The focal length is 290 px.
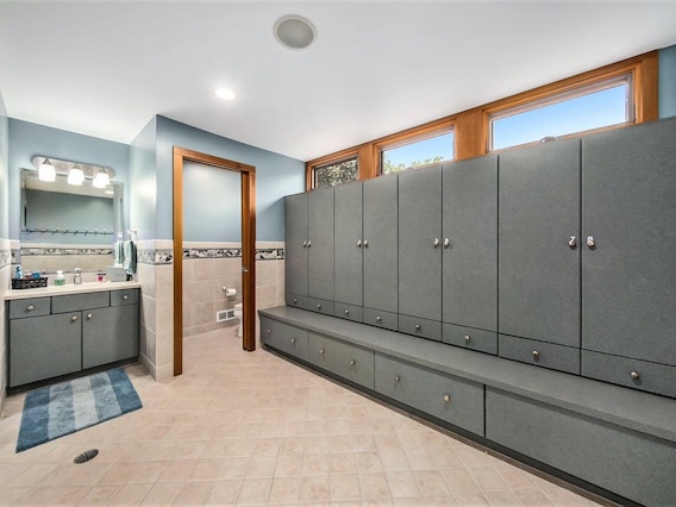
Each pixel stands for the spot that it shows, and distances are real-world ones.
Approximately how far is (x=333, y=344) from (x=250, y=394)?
827mm

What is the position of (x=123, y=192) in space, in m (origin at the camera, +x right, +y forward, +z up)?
(-2.52, 3.29, 0.72)

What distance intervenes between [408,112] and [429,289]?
157cm

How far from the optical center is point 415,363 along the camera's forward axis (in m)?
2.07

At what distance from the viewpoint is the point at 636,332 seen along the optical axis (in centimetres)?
155

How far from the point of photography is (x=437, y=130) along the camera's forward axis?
2.75m

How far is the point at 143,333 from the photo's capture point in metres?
2.94

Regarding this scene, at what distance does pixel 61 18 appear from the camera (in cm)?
151

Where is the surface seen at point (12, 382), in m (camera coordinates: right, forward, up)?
(-2.71, 2.32, -1.07)

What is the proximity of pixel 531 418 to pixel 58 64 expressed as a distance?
367 centimetres

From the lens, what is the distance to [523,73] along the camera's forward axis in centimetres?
200

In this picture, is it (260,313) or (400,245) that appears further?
(260,313)

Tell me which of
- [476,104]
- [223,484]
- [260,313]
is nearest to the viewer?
[223,484]

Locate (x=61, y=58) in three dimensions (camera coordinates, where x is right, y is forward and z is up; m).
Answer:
(-1.80, 1.82, 1.27)

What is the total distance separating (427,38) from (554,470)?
251 centimetres

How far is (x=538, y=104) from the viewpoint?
2228mm

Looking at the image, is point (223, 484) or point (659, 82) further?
point (659, 82)

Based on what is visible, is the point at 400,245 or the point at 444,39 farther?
the point at 400,245

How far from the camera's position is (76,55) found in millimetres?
1786

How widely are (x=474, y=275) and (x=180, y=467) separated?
88.4 inches

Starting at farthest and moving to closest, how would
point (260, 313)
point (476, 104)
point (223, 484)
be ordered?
point (260, 313), point (476, 104), point (223, 484)

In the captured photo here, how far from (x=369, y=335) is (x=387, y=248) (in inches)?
31.4

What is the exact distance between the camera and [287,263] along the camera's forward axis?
366 centimetres
